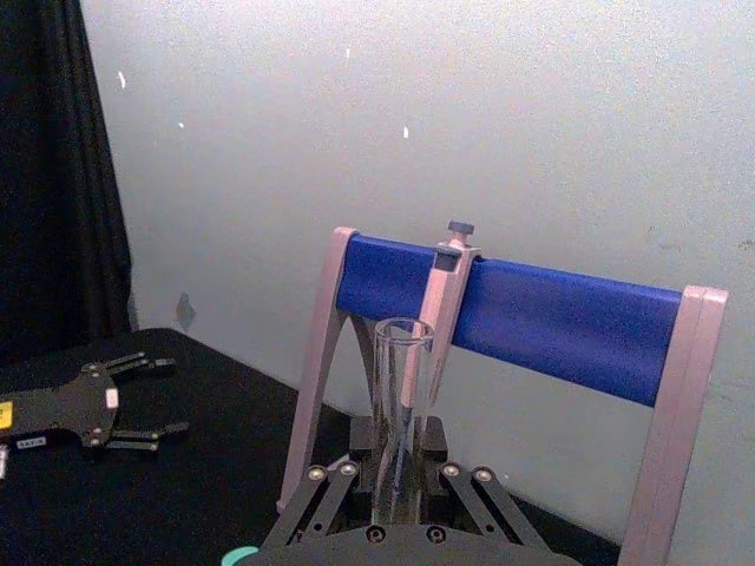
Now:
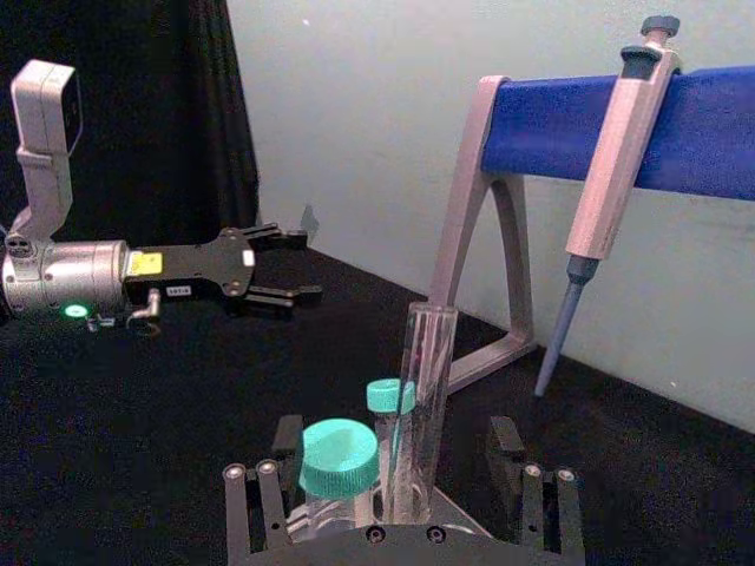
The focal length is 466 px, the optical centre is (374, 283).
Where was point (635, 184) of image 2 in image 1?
[451, 343]
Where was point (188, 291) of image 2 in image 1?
[42, 442]
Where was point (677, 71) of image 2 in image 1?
[477, 258]
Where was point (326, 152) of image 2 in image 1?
[202, 246]
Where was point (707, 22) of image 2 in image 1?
[506, 199]
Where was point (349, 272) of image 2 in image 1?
[225, 365]
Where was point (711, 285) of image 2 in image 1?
[526, 398]
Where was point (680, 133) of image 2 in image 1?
[480, 308]
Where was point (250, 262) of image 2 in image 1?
[114, 403]
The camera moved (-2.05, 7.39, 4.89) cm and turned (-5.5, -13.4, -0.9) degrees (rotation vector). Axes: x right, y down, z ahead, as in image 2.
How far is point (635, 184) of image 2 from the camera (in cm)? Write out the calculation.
Match in image 1: (451, 343)
Lens distortion: small
With the camera's turn undone = (451, 343) rotated by (5.5, 13.4, 0.9) degrees = (568, 302)
Disparity in y = 302 − 184 = 118 px
Pixels from centre = 302 − 283 = 19 px
Depth = (focal length × move down − pixels from centre × move ahead) ÷ disparity = (466 × 7.39 − 19 × 4.89) ÷ 118 = (3443.74 − 92.91) ÷ 118 = 3350.83 ÷ 118 = 28.4 cm
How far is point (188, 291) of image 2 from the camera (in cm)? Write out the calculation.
Match in image 1: (42, 442)
Lens distortion: small
With the camera's turn undone = (42, 442) rotated by (5.5, 13.4, 0.9) degrees = (189, 374)
Disparity in y = 374 − 291 = 83 px
Pixels from centre = 374 − 283 = 91 px
Depth = (focal length × move down − pixels from centre × move ahead) ÷ disparity = (466 × 7.39 − 91 × 4.89) ÷ 83 = (3443.74 − 444.99) ÷ 83 = 2998.75 ÷ 83 = 36.1 cm
